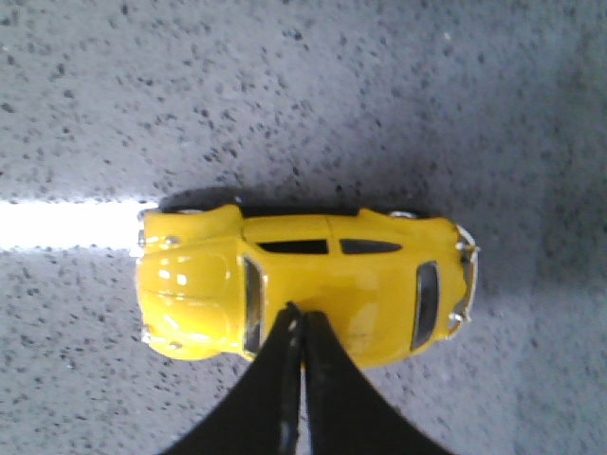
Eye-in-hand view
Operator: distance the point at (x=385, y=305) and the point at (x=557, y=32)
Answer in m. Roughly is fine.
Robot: 0.11m
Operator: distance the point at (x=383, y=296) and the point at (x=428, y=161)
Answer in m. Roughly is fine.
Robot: 0.06m
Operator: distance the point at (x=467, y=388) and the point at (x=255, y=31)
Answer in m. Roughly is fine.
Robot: 0.15m
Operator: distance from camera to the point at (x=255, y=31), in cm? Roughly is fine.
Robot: 15cm
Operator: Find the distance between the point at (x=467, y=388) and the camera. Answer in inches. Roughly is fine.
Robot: 7in
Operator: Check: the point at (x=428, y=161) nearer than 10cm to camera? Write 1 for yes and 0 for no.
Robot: 0
